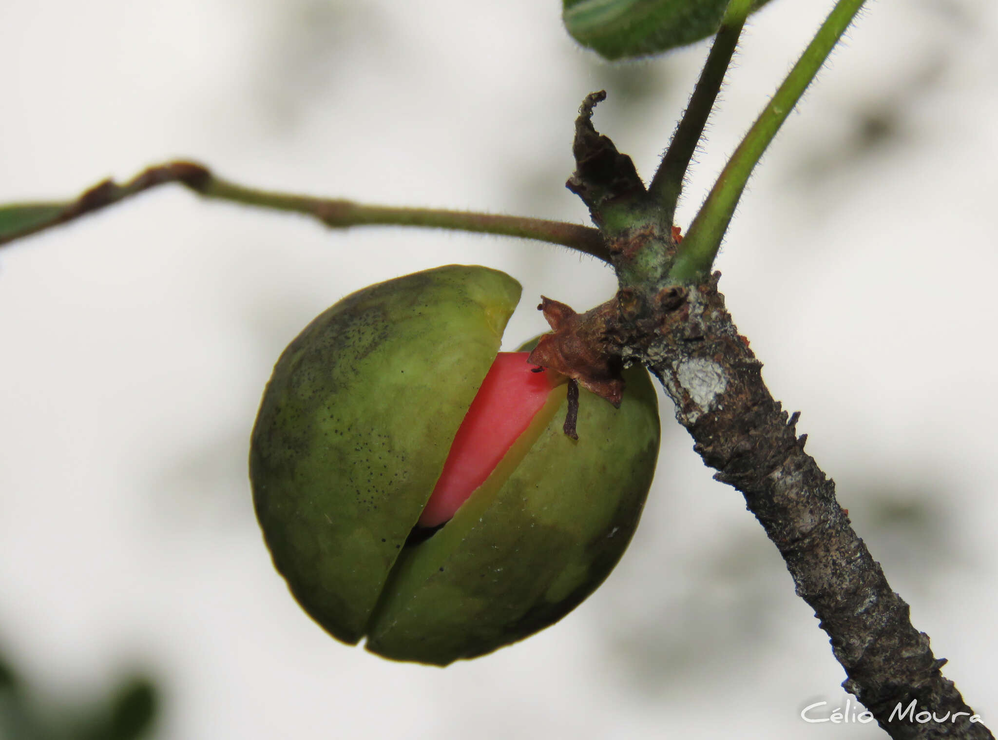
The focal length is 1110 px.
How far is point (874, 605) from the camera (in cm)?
5.4
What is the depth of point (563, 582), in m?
0.06
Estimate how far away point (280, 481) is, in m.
0.06
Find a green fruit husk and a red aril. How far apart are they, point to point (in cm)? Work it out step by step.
Green fruit husk: pixel (393, 459), depth ≈ 5.7 cm
Red aril: pixel (487, 432), depth ≈ 6.1 cm
Offset in the image plane ≈ 0.5 cm
Depth offset = 6.1 − 5.7 = 0.4 cm
Straight-line distance = √(offset in the image plane² + depth offset²) = √(0.5² + 0.4²) = 0.6 cm
